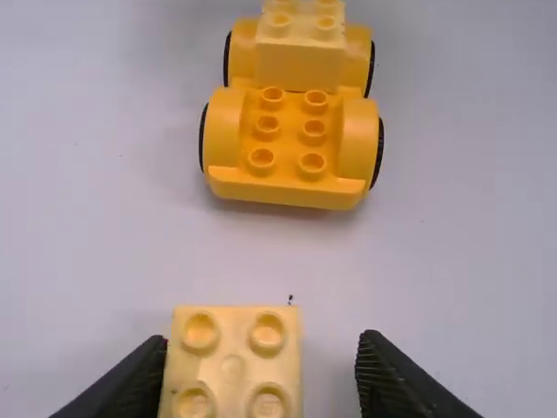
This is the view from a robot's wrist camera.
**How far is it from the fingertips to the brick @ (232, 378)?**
13mm

